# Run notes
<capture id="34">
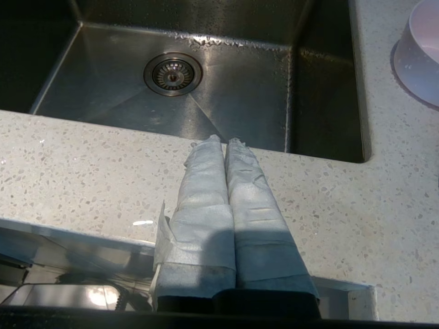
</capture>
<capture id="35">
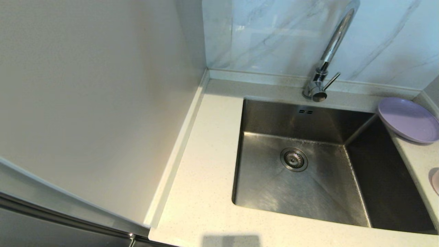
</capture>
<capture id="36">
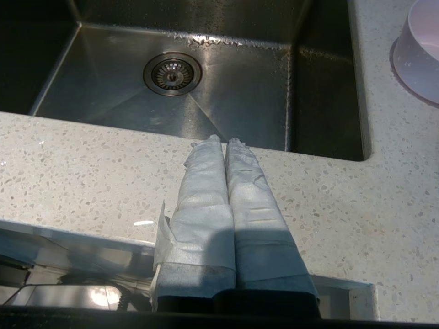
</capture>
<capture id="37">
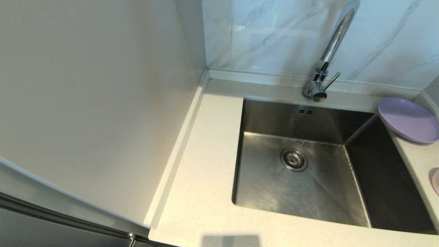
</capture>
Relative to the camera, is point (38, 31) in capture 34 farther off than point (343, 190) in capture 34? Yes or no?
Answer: Yes.
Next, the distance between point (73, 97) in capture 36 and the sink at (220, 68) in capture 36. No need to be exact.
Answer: 304 mm.
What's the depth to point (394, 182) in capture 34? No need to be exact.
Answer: 250 mm.
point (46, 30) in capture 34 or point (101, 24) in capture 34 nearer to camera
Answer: Point (46, 30) in capture 34.
